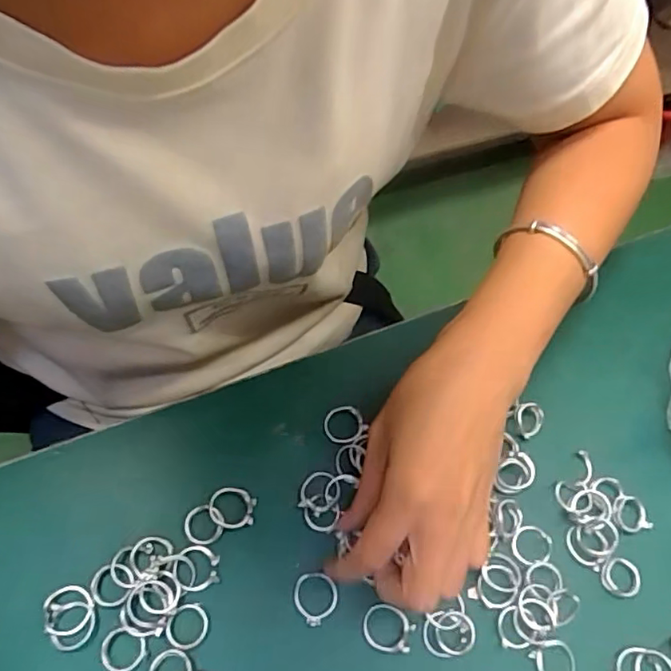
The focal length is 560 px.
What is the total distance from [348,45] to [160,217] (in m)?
0.10

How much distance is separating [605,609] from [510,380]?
137 mm

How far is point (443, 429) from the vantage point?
0.26 metres

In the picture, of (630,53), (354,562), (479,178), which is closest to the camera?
(354,562)

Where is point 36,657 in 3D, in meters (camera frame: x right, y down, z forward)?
(-0.149, 0.160, 0.279)

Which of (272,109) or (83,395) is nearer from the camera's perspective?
(272,109)

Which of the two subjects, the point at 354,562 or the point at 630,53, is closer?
the point at 354,562

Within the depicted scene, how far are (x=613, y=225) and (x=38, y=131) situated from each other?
303 mm

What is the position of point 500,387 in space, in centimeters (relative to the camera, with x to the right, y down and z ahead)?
(8.2, 2.6, 28.0)

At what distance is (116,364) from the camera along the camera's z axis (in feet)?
1.15

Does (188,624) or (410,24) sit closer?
(410,24)

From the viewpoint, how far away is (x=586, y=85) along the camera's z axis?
0.993 ft

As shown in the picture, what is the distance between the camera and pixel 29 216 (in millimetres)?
215

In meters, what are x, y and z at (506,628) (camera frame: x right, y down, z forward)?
(0.089, 0.151, 0.290)

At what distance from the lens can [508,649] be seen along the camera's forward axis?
0.29 metres

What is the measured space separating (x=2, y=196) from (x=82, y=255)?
35mm

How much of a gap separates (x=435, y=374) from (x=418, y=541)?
0.08 meters

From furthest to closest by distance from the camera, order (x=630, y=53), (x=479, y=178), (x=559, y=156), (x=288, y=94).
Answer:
(x=479, y=178) → (x=559, y=156) → (x=630, y=53) → (x=288, y=94)

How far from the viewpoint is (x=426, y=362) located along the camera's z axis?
0.28m

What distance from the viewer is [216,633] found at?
0.906 feet

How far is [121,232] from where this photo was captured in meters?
0.23

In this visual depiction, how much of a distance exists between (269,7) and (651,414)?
323 millimetres

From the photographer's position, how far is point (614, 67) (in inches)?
11.96
